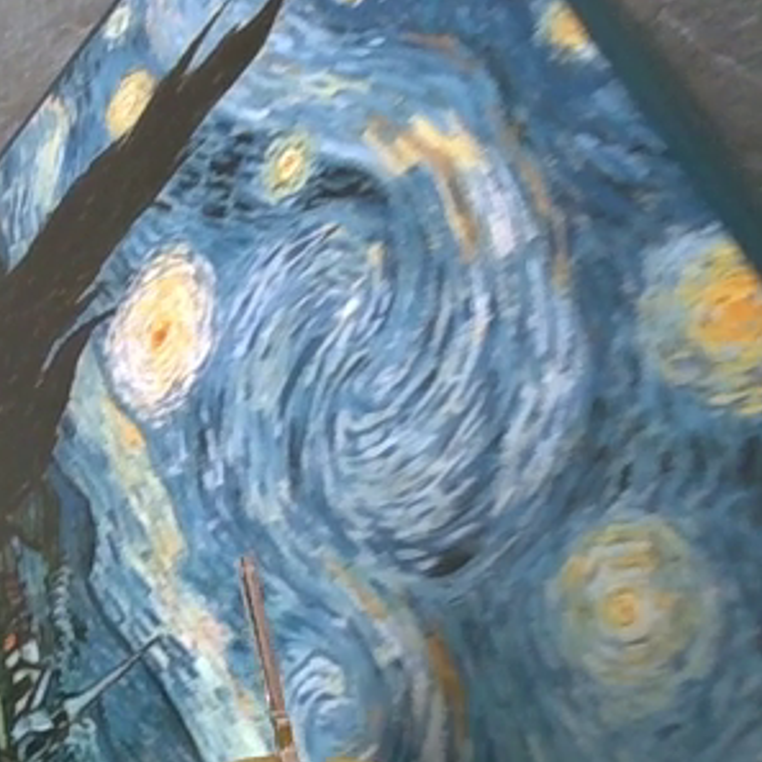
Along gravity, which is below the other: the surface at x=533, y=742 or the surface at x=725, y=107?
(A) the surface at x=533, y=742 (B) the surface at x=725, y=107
(B)
